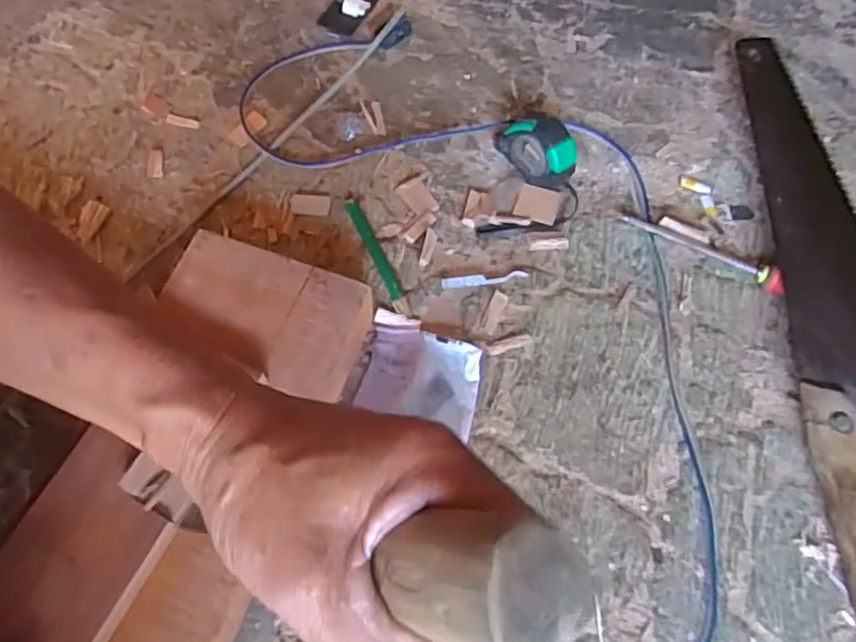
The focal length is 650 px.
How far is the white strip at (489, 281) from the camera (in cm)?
58.1
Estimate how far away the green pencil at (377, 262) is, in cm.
58.8
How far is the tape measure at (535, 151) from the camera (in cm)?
62.2
